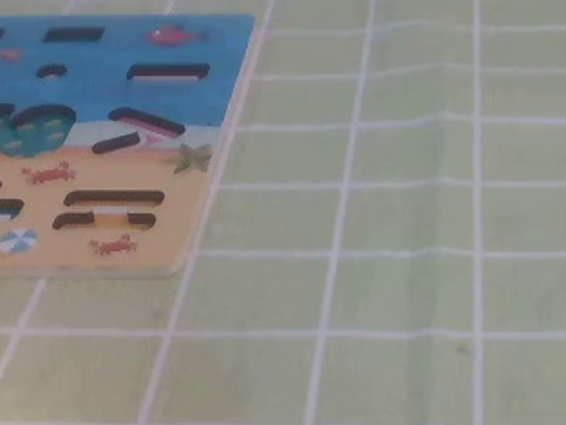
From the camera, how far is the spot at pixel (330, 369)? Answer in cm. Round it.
32
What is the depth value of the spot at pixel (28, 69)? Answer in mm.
484
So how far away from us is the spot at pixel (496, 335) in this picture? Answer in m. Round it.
0.32
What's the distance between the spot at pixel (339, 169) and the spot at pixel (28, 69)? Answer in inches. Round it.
6
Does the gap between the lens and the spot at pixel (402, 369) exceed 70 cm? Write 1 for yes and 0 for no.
0
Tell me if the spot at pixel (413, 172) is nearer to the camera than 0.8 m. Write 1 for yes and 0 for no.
1
